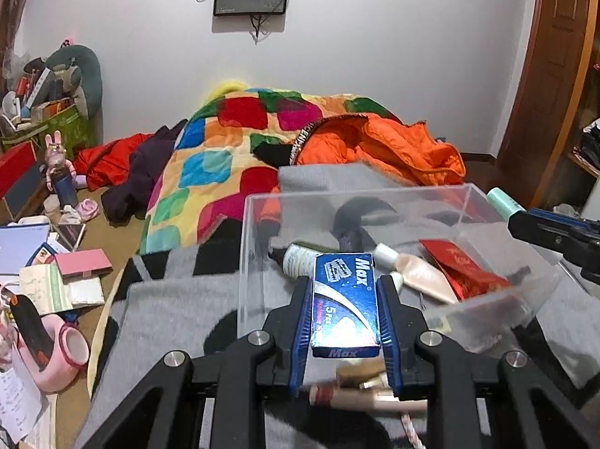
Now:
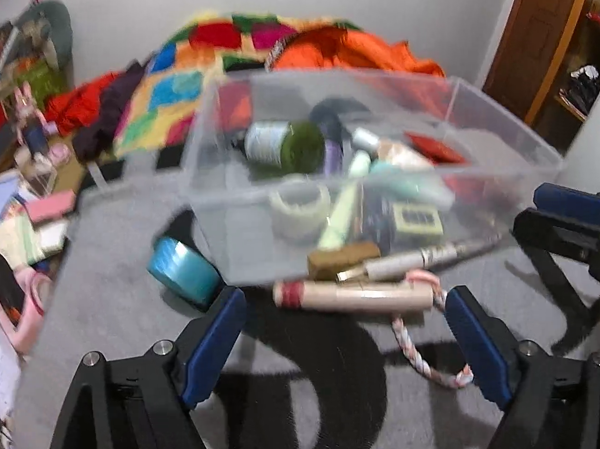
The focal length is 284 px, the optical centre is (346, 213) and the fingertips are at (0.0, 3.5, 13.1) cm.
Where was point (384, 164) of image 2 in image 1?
[402, 279]
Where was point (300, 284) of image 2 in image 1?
[330, 389]
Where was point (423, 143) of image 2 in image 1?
[437, 251]
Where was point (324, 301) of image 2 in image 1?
[348, 403]
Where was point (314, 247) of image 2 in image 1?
[341, 361]
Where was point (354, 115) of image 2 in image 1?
[376, 214]
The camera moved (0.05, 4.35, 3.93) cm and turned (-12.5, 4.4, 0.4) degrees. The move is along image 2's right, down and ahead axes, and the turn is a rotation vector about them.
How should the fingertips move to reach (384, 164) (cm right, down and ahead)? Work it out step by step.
Same point in image 1: (402, 279)
Lens distortion: small
Without the rotation = (402, 279) rotated by (12.5, -4.4, -0.4) degrees = (379, 215)
Shift in y = 215 − 164 = 51 px
Pixels from centre = 215 − 213 = 2 px
Depth = (focal length × move down − pixels from centre × move ahead) / shift = (284 × 4.35 − 2 × 3.93) / 51 = (1235.4 − 7.86) / 51 = 1227.54 / 51 = 24.1 cm
Right of the camera = (x − centre x) × depth / focal length = (384 − 346) × 24.1 / 284 = 3.2 cm
Down from the camera = (y − centre y) × depth / focal length = (164 − 213) × 24.1 / 284 = -4.2 cm
Offset = (right, down, depth) − fingertips = (3.2, -4.2, 24.1) − (0.0, 3.5, 13.1) = (3.2, -7.7, 11.0) cm
If I closed now, would that point be between the fingertips? no
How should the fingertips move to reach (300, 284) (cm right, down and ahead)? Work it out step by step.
Same point in image 1: (330, 389)
Lens distortion: too large to triangulate
Estimated depth ≈ 14.5 cm
Right of the camera = (x − centre x) × depth / focal length = (300 − 346) × 14.5 / 284 = -2.3 cm
Down from the camera = (y − centre y) × depth / focal length = (284 − 213) × 14.5 / 284 = 3.6 cm
Offset = (right, down, depth) − fingertips = (-2.3, 3.6, 14.5) − (0.0, 3.5, 13.1) = (-2.3, 0.1, 1.4) cm
If I closed now, would that point be between the fingertips? maybe
